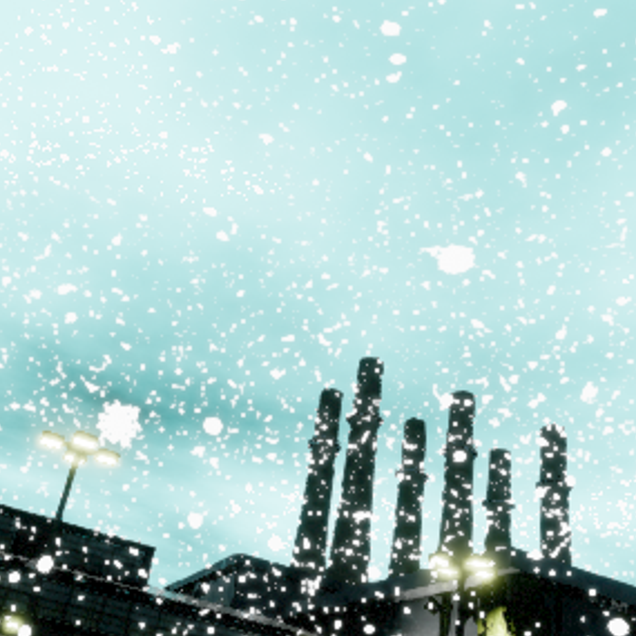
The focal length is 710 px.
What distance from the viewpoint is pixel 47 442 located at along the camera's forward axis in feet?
68.7

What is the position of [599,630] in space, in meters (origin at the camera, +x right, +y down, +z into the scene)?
(10.27, 11.82, 27.37)

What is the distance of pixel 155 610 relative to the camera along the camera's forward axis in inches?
1134

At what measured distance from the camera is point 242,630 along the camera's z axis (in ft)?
98.6

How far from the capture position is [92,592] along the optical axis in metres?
27.9

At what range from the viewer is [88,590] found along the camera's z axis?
91.3 feet

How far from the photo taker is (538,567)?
85.3 feet

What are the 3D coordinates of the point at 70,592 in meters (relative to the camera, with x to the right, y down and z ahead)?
(-10.33, 11.40, 27.55)

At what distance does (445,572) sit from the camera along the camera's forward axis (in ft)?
86.7

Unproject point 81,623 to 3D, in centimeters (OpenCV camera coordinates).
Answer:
(-976, 1256, 2721)

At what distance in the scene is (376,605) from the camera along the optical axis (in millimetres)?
33936

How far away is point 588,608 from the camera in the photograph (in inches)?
1087
